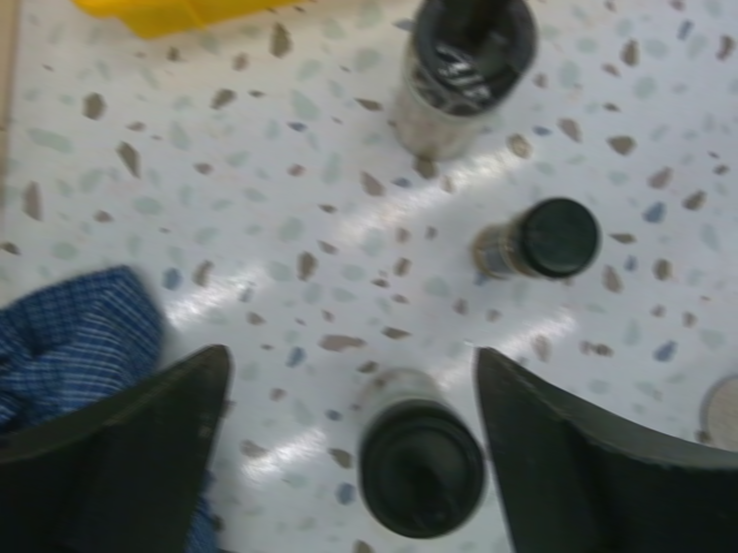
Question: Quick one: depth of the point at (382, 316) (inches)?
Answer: 12.7 in

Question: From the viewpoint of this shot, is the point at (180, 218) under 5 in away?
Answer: No

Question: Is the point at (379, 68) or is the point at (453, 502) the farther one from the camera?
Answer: The point at (379, 68)

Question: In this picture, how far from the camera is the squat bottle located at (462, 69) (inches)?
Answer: 8.5 in

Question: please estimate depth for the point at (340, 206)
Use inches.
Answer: 12.7 in

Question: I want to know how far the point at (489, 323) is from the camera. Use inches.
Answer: 12.8 in

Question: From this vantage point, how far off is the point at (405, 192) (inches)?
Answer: 12.8 in

